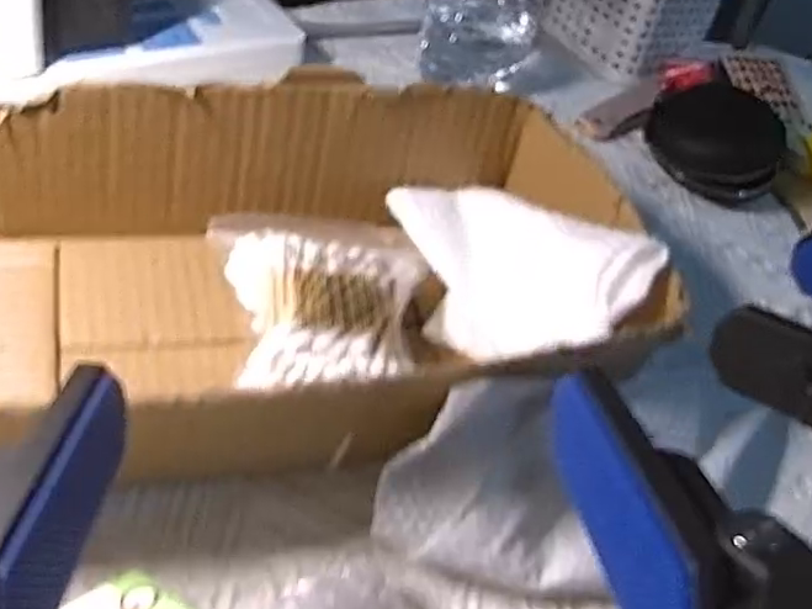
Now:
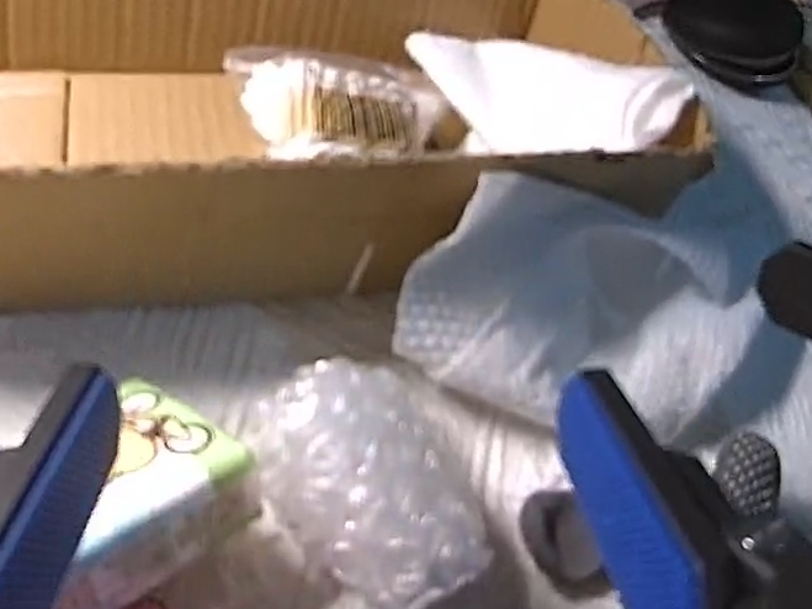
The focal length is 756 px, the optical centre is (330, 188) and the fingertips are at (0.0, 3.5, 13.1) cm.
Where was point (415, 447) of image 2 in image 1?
out of view
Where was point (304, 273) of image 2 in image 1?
[289, 455]
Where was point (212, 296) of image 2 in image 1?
[204, 474]
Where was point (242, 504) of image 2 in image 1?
out of view
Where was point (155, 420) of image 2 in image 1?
out of view
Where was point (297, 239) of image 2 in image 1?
[280, 433]
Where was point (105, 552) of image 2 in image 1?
out of view
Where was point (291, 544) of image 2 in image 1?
out of view
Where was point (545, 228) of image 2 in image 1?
[514, 415]
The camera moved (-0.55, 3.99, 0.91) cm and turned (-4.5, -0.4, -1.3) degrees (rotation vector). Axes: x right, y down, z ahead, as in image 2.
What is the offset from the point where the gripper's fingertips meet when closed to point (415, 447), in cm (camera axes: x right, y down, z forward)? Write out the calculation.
In image 1: out of view, so can't triangulate
Depth by eye ~ 13.9 cm
Right of the camera ~ 1.6 cm
Down from the camera ~ 5.0 cm
From the fingertips = (right, down, depth) - fingertips = (1.6, 5.0, 13.9) - (0.0, 3.5, 13.1) = (1.6, 1.5, 0.8) cm
If I closed now, would that point be between the fingertips? maybe
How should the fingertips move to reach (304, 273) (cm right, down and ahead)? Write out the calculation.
In image 1: (289, 455)
Lens distortion: too large to triangulate
Depth by eye ~ 21.6 cm
Right of the camera = (x - centre x) * depth / focal length = (304 - 330) * 21.6 / 756 = -0.7 cm
Down from the camera = (y - centre y) * depth / focal length = (273 - 188) * 21.6 / 756 = 2.4 cm
From the fingertips = (right, down, depth) - fingertips = (-0.7, 2.4, 21.6) - (0.0, 3.5, 13.1) = (-0.7, -1.1, 8.5) cm
If I closed now, would that point be between the fingertips? no
